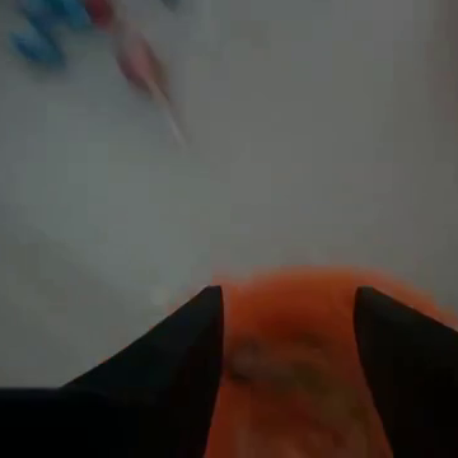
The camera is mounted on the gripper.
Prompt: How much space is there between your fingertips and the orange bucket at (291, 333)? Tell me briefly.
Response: 15.6cm.

